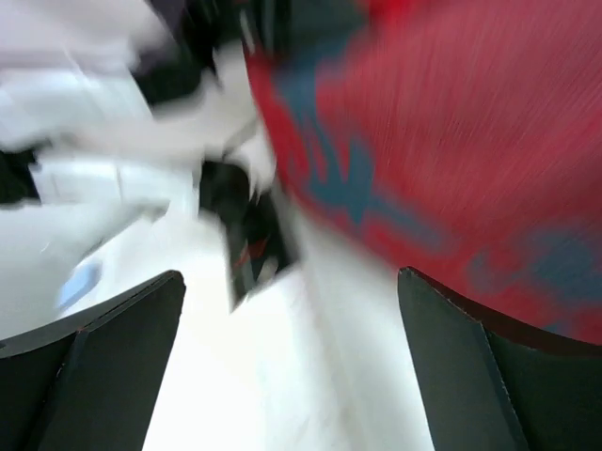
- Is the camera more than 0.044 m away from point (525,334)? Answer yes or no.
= Yes.
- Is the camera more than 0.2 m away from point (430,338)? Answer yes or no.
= No.
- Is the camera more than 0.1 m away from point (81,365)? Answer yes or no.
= No.
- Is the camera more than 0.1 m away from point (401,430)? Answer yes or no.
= Yes.
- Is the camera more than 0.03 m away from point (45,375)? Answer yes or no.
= Yes.
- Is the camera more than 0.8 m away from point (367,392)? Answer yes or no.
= No.
